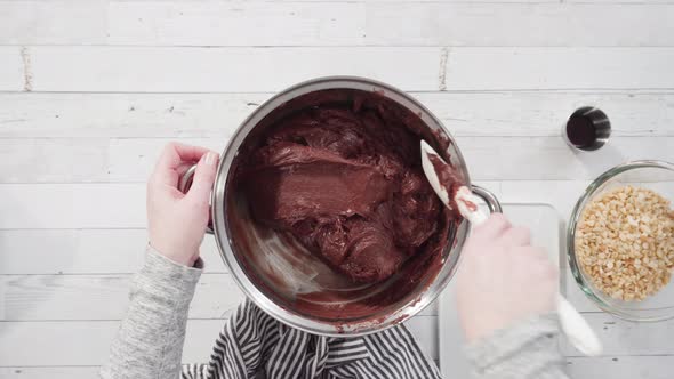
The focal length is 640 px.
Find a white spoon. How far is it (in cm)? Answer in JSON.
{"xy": [479, 217], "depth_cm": 58.4}
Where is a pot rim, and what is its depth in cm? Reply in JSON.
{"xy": [266, 299], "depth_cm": 62.2}
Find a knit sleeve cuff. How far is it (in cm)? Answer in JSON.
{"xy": [168, 277], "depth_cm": 61.6}
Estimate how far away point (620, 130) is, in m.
0.899
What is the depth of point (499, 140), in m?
0.877
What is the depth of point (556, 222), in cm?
86.7
